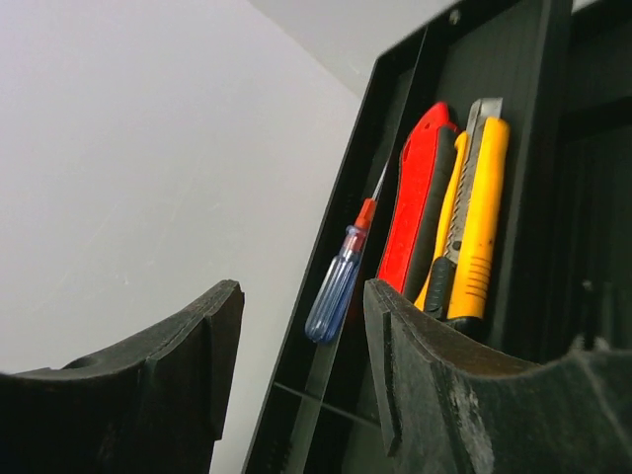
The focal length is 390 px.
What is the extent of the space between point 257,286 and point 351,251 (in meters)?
0.317

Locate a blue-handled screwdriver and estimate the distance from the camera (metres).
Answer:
(336, 286), 0.262 metres

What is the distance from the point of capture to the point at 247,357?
54.9cm

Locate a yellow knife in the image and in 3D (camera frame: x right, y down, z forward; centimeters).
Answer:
(474, 218), at (7.4, -1.0, 18.3)

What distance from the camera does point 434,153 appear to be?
0.221 meters

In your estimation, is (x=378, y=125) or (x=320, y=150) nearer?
(x=378, y=125)

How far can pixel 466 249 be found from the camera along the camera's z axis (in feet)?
0.588

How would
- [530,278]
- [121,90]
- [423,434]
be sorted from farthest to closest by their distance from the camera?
[121,90]
[530,278]
[423,434]

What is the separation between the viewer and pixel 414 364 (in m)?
0.077

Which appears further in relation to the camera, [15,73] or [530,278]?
[15,73]

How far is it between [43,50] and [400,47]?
371 millimetres

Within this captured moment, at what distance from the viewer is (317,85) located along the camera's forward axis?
1.985 feet

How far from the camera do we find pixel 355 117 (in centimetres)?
65.0

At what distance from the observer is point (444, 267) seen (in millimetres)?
183

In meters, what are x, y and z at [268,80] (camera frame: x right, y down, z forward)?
(-0.073, -0.228, 0.556)

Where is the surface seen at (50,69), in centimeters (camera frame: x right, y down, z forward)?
(-28.7, -18.1, 41.0)

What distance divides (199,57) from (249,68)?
70 millimetres

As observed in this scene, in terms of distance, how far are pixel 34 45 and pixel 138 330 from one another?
0.329 m

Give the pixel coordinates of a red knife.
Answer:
[420,207]

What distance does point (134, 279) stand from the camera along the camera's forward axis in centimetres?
46.3
